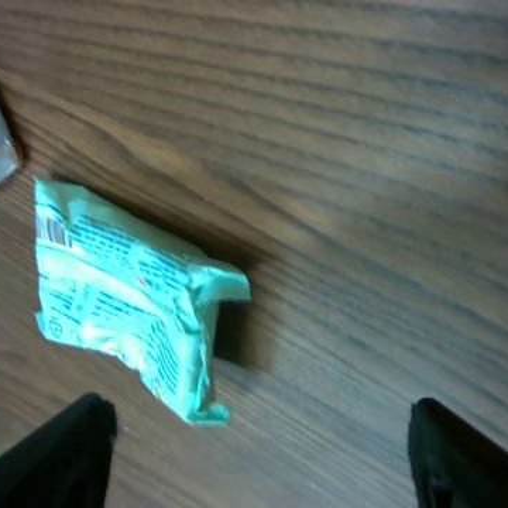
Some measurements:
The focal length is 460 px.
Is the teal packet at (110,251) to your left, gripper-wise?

yes

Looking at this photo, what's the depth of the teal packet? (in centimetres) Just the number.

17

